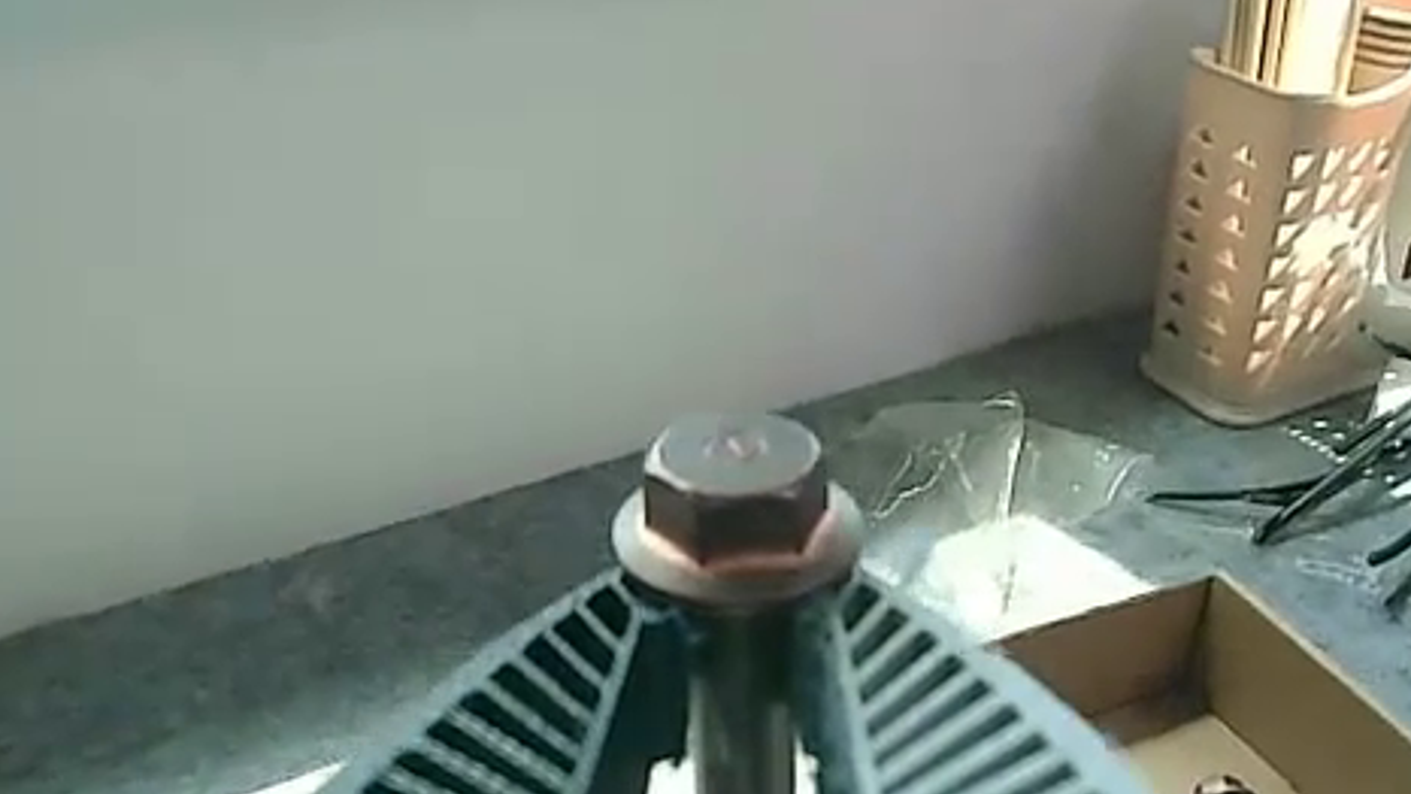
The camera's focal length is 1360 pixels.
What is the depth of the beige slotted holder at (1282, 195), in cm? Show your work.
Actual size ≈ 9.4 cm
Edges: (1165, 220), (1375, 254)
Size in the image = √((1375 − 1165)² + (254 − 220)²) = 213 px
Distance from the camera = focal length × actual size ÷ size in the image = 1360 × 9.4 ÷ 213 = 60.0 cm
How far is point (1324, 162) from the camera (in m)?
0.577
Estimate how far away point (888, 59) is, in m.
0.581
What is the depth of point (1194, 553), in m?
0.550
